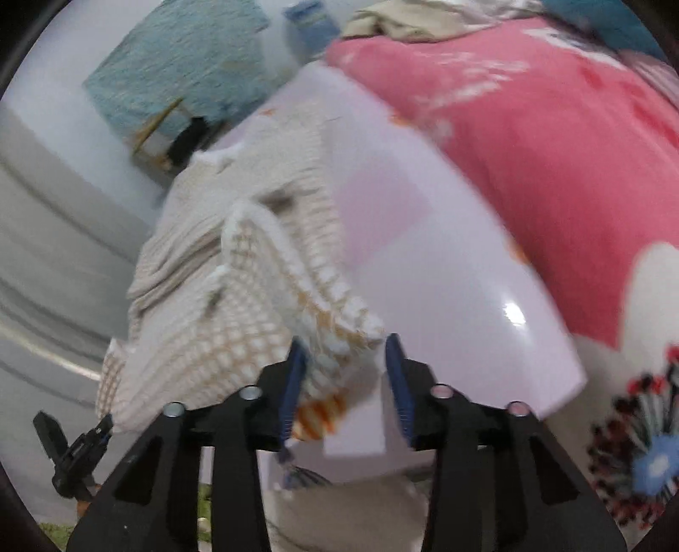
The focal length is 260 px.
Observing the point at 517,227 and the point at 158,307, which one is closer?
the point at 517,227

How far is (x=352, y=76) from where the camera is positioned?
362 millimetres

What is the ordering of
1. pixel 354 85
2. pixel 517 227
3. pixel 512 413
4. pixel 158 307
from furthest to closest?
pixel 354 85 → pixel 158 307 → pixel 517 227 → pixel 512 413

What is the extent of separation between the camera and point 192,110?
51.79 inches

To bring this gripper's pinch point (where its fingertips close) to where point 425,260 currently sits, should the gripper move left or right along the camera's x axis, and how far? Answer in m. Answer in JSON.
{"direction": "right", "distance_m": 0.055}

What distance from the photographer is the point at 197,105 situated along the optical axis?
1.305 metres

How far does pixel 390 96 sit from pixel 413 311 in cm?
28.5

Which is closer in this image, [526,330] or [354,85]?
[526,330]

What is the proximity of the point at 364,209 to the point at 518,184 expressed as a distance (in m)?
0.135

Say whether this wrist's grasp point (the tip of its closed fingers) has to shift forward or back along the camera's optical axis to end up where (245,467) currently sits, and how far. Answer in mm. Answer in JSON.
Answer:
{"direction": "back", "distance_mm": 81}

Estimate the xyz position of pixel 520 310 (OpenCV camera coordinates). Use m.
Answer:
(0.107, 0.019, 0.135)

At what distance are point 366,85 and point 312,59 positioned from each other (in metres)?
1.450

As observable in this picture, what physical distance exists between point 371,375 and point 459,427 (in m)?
0.093

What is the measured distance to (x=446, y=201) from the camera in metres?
0.191

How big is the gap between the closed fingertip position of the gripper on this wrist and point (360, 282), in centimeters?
7.9

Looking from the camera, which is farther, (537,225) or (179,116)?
(179,116)

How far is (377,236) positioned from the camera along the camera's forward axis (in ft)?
0.682

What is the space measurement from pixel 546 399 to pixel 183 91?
7.032 ft

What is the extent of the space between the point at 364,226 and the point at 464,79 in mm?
222

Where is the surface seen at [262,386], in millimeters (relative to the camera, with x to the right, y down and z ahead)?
(-30, 38, 83)

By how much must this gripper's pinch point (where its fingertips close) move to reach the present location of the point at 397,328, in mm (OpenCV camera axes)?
(33, -3, 43)

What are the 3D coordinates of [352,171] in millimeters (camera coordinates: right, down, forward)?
(6, -112, 255)

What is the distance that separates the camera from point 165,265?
27.5 centimetres

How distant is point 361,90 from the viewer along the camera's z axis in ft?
1.097

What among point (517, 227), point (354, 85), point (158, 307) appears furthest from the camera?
point (354, 85)

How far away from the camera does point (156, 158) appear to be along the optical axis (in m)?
1.105

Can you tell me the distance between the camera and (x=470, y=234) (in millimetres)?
171
